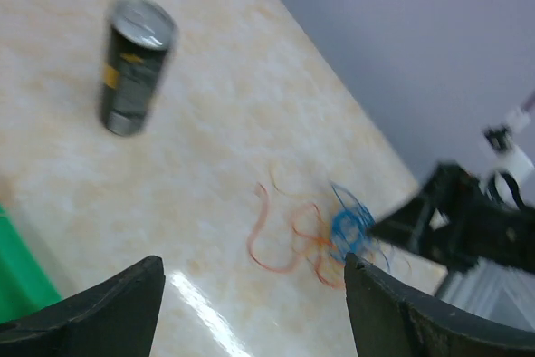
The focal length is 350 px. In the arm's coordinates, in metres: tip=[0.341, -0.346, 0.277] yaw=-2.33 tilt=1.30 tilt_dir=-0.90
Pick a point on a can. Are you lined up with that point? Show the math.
Can: pixel (141, 29)
Spot straight below the gripper: (146, 323)
Gap right in the image ≈ -0.057 m
Gap up in the image ≈ 0.217 m
Image right, in the arm's axes = (cos(yaw), sin(yaw)) = (cos(-2.33), sin(-2.33)) = (-0.688, -0.725)
Image up, in the arm's axes = (-sin(yaw), cos(yaw)) = (0.725, -0.688)
Move = gap right × image right + gap up × image up = -0.057 × (-0.688, -0.725) + 0.217 × (0.725, -0.688) = (0.197, -0.108) m
Goal = tip + move = (0.341, -0.346) + (0.197, -0.108) = (0.538, -0.454) m
Length of the move = √(0.197² + (-0.108)²) = 0.225 m
Lined up (within 0.02 m)? 0.225 ≥ 0.02, so no
